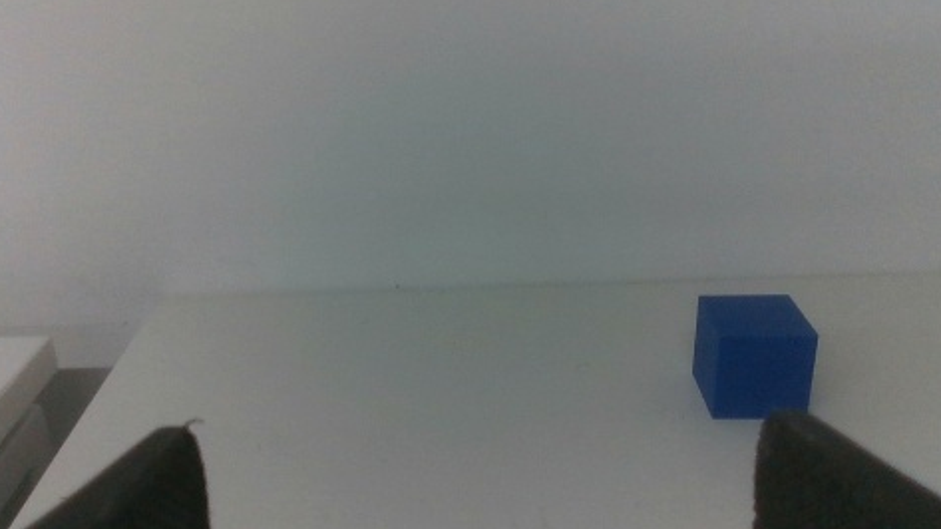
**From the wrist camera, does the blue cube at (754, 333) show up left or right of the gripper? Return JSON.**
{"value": "right"}

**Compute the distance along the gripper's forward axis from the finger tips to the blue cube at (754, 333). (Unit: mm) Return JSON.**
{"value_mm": 316}

